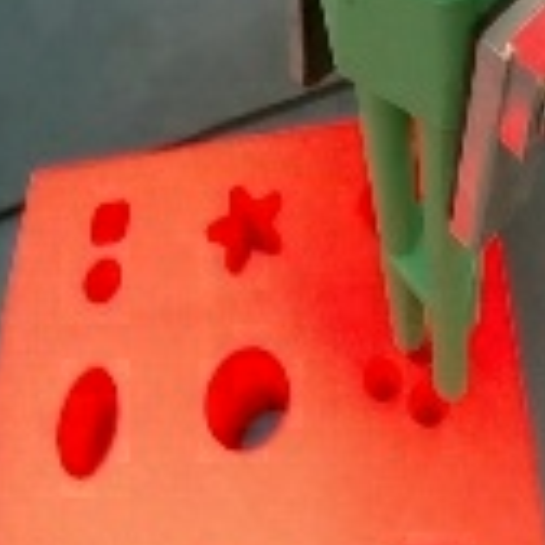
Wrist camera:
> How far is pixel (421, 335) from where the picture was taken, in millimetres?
About 214 millimetres.
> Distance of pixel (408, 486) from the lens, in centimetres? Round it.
About 26 centimetres.
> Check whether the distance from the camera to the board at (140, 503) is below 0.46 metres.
Yes.
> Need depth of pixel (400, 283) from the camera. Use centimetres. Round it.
About 20 centimetres.
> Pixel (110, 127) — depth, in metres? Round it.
About 0.41 metres.
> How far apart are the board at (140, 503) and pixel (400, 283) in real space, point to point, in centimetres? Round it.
About 14 centimetres.
